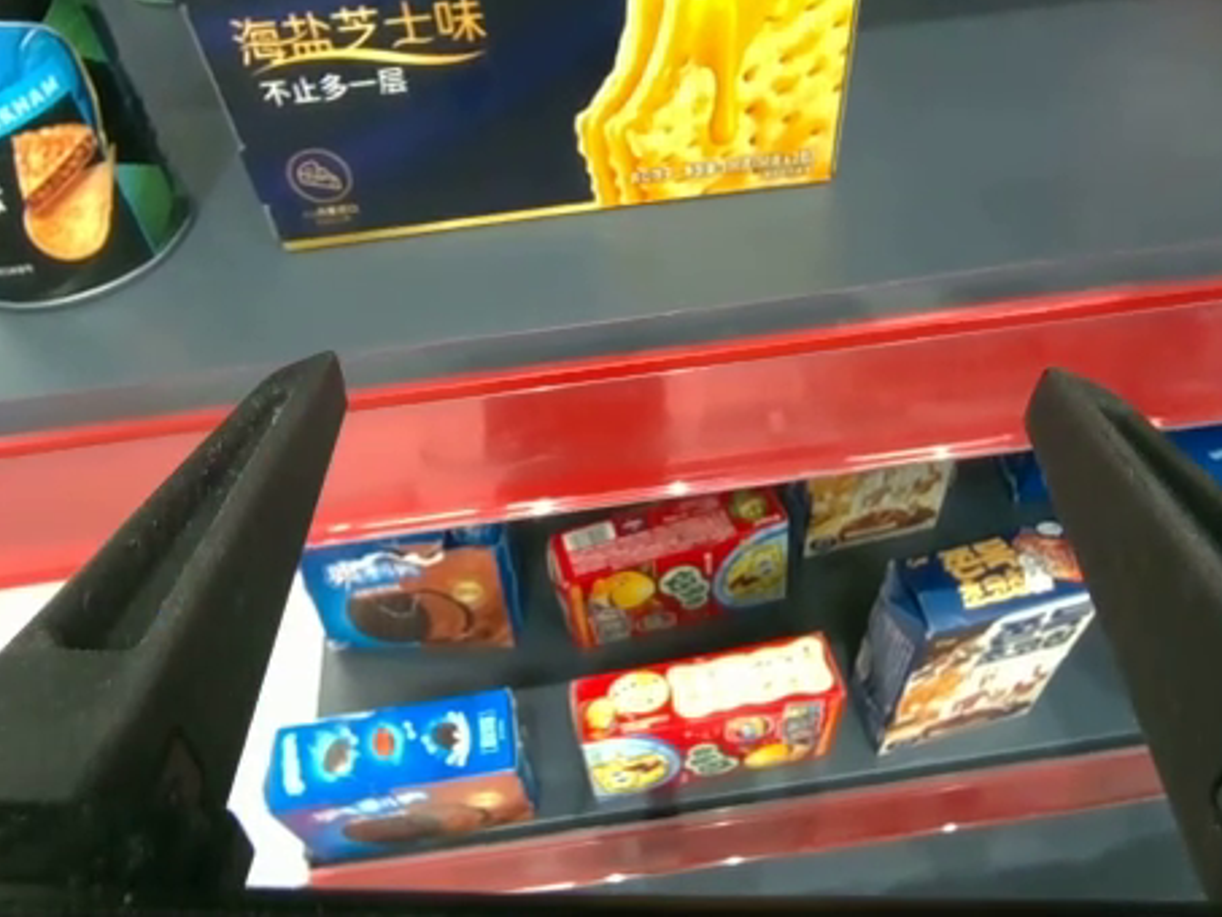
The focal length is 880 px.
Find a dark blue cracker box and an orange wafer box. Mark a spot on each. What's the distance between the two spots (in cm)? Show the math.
Dark blue cracker box: at (403, 778), depth ≈ 40.5 cm
Orange wafer box: at (689, 718), depth ≈ 41.8 cm
Gap across the image ≈ 13.5 cm
Depth gap = 41.8 - 40.5 = 1.3 cm
Distance = sqrt(gap across the image^2 + depth gap^2) = sqrt(13.5^2 + 1.3^2) = 13.6 cm
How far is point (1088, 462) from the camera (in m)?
0.111
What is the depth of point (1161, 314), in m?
0.197
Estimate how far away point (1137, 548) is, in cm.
10.1
